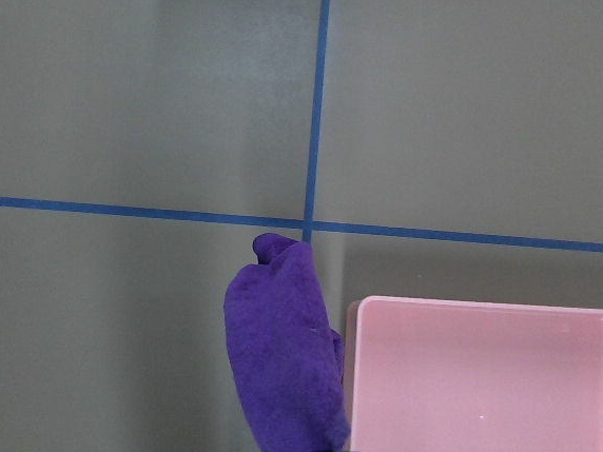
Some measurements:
Q: Which is nearer in depth, the purple cloth located at (284, 366) or the pink tray located at (483, 388)?
A: the purple cloth
Q: How far from the purple cloth located at (284, 366) is the spot at (231, 142)?
A: 36.9 cm
Q: what depth is the spot at (468, 214) at
A: 54.8 cm
Q: I want to know how far the spot at (163, 444) is from the camera.
A: 49.5 cm
Q: Estimate depth: the spot at (258, 221).
A: 52.8 cm
Q: Find the distance between the spot at (231, 142) and the camera.
A: 53.4 cm
Q: If I'm looking through this camera, how far away is the spot at (32, 143)?
A: 51.7 cm
